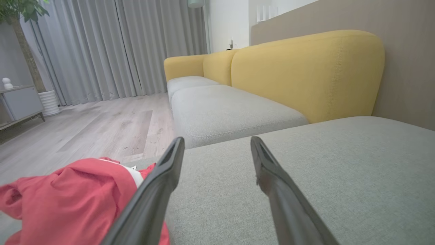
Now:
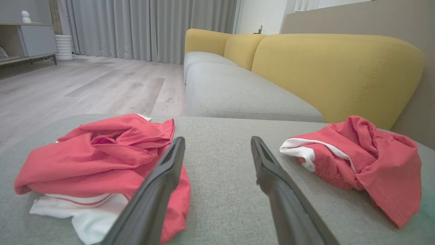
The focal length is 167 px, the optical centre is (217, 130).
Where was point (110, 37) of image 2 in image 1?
[93, 83]
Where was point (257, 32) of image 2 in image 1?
[229, 47]
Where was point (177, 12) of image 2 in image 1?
[152, 45]
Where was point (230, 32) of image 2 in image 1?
[205, 52]
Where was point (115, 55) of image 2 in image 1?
[101, 99]
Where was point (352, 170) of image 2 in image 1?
moved
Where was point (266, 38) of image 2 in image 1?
[237, 52]
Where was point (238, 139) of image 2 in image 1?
[219, 168]
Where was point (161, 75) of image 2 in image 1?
[149, 108]
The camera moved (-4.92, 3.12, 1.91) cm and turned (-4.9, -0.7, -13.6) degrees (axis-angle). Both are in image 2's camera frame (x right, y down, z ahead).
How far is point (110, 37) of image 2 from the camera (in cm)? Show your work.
In image 1: (93, 83)
Lens distortion: small
With the camera's turn undone = (93, 83) rotated by (4.9, 0.7, 13.6) degrees = (108, 39)
Shift in x = 108 - 110 = -2 px, too small to triangulate
Depth ~ 294.8 cm
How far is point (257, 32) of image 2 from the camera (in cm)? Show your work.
In image 1: (229, 47)
Lens distortion: small
With the camera's turn undone = (229, 47) rotated by (4.9, 0.7, 13.6) degrees = (254, 34)
Shift in x = 254 - 257 = -3 px, too small to triangulate
Depth ~ 220.8 cm
